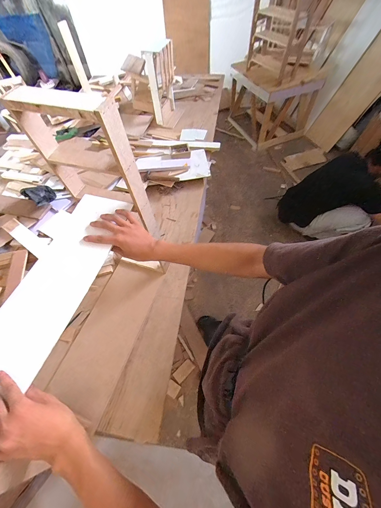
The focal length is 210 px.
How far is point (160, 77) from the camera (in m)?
1.23
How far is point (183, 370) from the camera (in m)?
1.31
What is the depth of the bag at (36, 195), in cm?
101.9
